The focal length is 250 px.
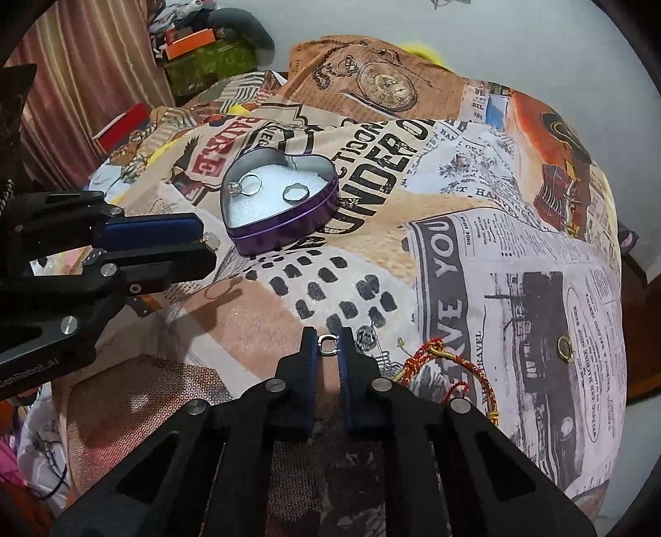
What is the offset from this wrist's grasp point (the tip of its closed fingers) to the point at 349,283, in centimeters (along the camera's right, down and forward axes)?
(1.3, -3.1, 0.5)

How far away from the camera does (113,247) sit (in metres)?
0.092

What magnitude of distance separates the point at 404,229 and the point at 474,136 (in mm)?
244

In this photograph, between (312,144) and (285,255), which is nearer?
(285,255)

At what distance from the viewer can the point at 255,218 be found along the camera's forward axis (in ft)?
0.607

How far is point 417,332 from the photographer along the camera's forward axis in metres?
0.124

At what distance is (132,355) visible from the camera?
0.360 ft

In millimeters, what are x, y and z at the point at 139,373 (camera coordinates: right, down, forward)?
(-98, 53, 103)

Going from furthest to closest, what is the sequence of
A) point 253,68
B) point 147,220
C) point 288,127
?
1. point 253,68
2. point 288,127
3. point 147,220

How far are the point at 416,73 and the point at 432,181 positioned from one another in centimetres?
44.2

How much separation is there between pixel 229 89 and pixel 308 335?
1.093 meters

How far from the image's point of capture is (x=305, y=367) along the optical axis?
0.299ft

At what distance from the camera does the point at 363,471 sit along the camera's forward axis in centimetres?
8.3

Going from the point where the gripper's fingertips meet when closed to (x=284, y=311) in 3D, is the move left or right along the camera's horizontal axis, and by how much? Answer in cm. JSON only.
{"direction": "left", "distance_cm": 2.0}

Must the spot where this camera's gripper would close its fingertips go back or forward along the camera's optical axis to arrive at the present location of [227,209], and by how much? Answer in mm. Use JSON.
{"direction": "forward", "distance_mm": 62}

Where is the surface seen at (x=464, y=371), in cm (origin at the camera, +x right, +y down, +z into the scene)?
(7.4, 5.1, 11.1)

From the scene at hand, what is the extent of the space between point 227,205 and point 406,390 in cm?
18.5

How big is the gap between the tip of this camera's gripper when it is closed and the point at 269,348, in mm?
29

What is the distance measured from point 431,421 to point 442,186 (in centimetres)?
20.3

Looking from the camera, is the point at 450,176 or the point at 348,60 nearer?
the point at 450,176

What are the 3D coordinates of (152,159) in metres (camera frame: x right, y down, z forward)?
(-0.324, -0.216, 0.371)

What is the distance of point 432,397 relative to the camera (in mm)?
103

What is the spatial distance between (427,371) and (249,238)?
14.8 centimetres

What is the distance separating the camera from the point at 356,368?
0.091 metres

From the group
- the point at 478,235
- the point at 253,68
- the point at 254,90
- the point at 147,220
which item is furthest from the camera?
the point at 253,68

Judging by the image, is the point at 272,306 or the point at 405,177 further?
the point at 405,177

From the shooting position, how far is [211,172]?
260 millimetres
